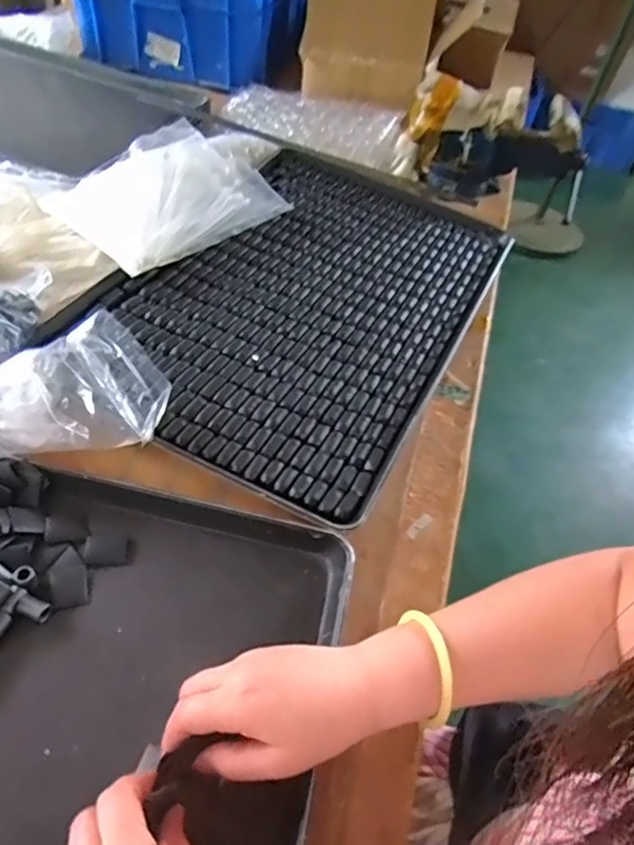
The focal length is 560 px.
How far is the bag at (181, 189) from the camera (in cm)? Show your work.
Edge pixels: (60, 221), (249, 136)
Physical size ≈ 27.5 cm
Size in the image = sqrt((249 - 60)^2 + (221 - 136)^2) = 207 px
Depth = focal length * physical size / size in the image = 560 * 27.5 / 207 = 74.4 cm
